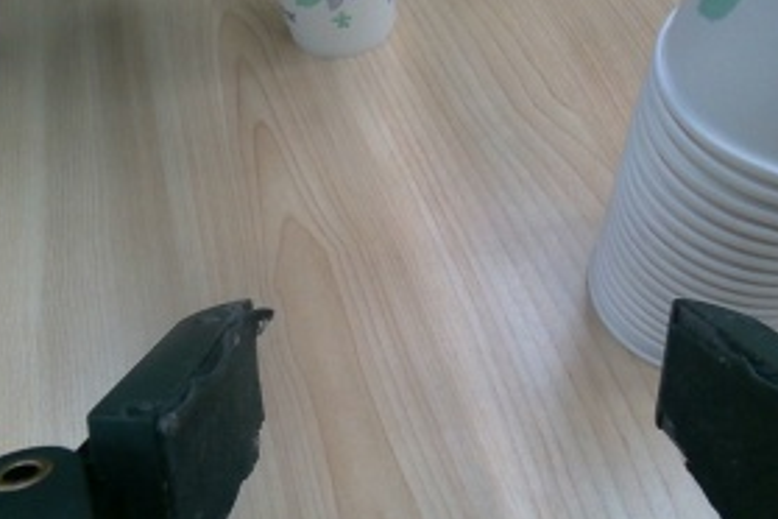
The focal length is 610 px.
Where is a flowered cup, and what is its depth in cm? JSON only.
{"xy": [336, 4], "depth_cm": 27.2}
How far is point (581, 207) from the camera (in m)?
0.236
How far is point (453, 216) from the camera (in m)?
0.240
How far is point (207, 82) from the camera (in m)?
0.293
